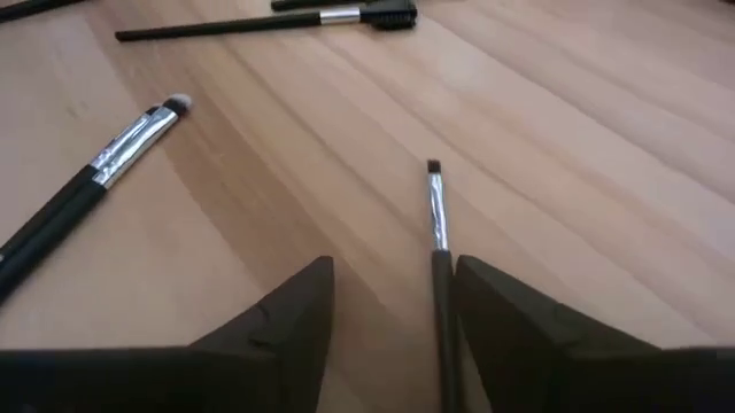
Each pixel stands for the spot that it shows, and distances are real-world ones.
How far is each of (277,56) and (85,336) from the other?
131 millimetres

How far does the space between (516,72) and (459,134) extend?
4.7cm

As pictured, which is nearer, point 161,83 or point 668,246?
point 668,246

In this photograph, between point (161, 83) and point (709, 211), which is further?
point (161, 83)

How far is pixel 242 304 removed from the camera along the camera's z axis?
0.352 feet

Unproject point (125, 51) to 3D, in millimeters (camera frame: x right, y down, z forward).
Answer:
(-113, -75, 175)

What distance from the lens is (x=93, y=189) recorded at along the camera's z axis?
0.128m

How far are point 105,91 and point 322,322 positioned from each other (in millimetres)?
149

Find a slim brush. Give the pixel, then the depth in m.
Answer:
(436, 246), 0.116 m

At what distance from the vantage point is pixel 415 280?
0.110 m

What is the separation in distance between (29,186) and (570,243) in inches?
7.32

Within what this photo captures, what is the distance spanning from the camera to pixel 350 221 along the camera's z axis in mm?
122

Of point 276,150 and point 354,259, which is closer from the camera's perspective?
point 354,259

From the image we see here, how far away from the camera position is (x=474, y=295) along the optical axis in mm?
93

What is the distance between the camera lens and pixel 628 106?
0.490ft

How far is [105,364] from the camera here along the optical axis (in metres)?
0.034

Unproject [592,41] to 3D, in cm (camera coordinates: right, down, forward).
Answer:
(10.7, -7.8, 17.3)

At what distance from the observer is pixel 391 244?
117 millimetres
